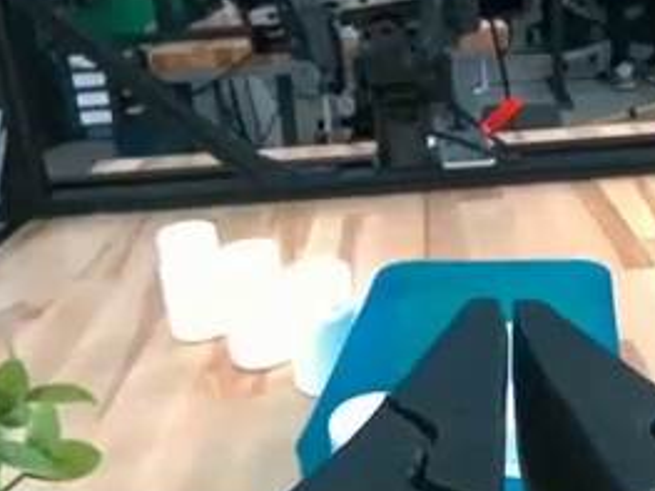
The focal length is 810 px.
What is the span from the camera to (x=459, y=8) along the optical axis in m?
0.498

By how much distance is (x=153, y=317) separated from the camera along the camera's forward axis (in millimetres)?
586

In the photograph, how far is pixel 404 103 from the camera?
0.748 m

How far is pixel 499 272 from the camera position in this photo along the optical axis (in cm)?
44.3

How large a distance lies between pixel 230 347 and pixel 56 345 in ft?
0.419

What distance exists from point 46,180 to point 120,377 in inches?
14.18

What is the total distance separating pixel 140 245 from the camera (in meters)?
0.716

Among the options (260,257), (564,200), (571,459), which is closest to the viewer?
(571,459)

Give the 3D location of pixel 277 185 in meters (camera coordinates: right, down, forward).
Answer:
(-0.045, -0.058, 0.785)

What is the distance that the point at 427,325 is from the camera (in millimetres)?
458

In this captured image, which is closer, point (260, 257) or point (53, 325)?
point (260, 257)

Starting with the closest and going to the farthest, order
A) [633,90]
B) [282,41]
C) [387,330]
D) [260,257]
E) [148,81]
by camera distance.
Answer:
[387,330], [260,257], [282,41], [148,81], [633,90]

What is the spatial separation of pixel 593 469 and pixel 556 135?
0.848 m

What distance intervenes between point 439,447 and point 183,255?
472 mm

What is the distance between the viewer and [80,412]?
0.487 m

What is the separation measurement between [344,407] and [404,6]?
11.70 inches

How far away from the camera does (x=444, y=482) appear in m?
0.061

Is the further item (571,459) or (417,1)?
(417,1)

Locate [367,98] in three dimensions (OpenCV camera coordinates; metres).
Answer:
(0.039, -0.138, 0.756)

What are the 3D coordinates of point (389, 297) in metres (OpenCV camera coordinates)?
(0.036, 0.028, 0.449)

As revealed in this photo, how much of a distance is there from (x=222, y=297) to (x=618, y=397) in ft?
1.557

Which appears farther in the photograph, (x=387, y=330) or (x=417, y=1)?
(x=417, y=1)

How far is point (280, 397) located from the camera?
1.558 feet
